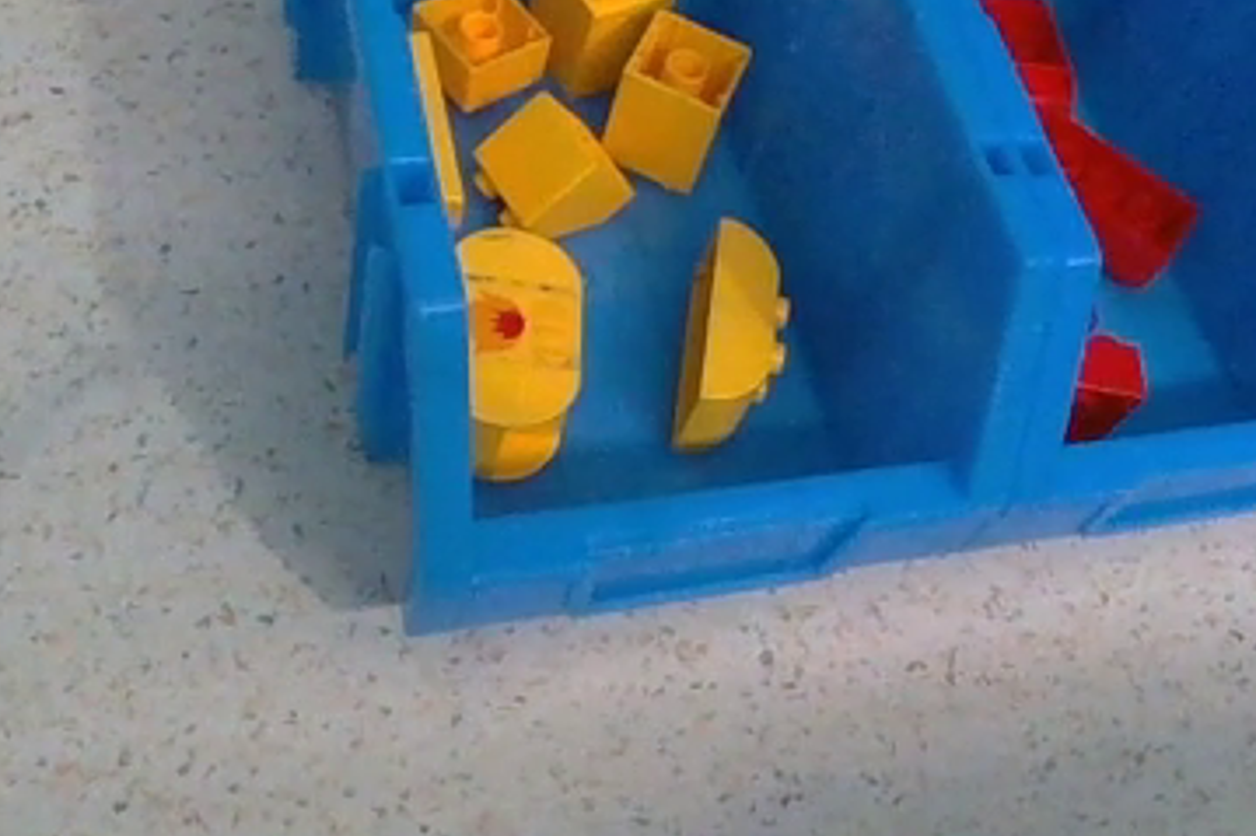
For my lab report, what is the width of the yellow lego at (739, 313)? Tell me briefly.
Measured across, the yellow lego at (739, 313) comes to 2.7 centimeters.
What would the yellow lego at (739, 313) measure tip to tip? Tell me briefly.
Lengthwise, the yellow lego at (739, 313) comes in at around 6.3 centimeters.
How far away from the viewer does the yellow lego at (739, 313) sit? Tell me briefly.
The depth of the yellow lego at (739, 313) is 38.5 centimeters.
